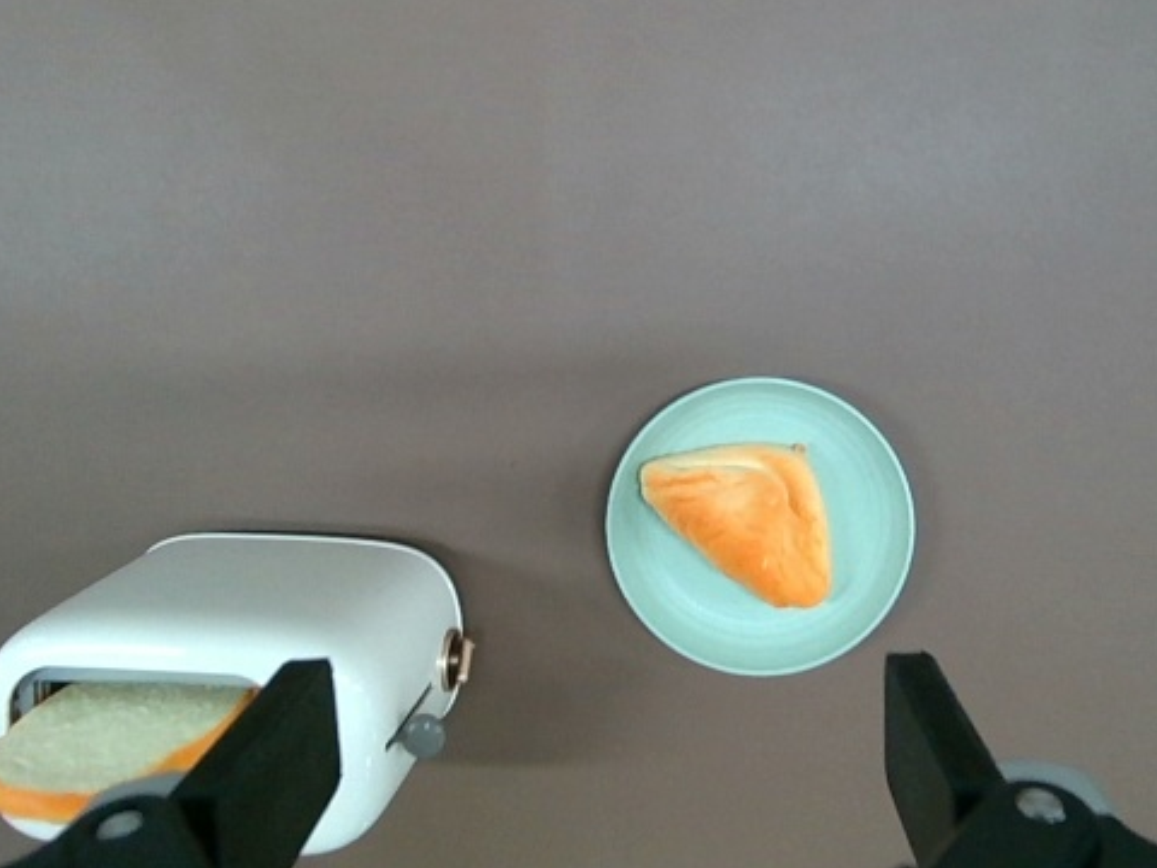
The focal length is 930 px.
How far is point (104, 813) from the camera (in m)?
0.095
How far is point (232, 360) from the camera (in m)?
0.634
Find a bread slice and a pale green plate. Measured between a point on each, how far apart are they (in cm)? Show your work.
Bread slice: at (746, 502), depth ≈ 58.2 cm
Pale green plate: at (676, 591), depth ≈ 62.6 cm
Gap in the image plane ≈ 8.1 cm
Depth gap = 62.6 - 58.2 = 4.4 cm
Straight-line distance = sqrt(gap in the image plane^2 + depth gap^2) = sqrt(8.1^2 + 4.4^2) = 9.2 cm
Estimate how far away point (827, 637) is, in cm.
61.8
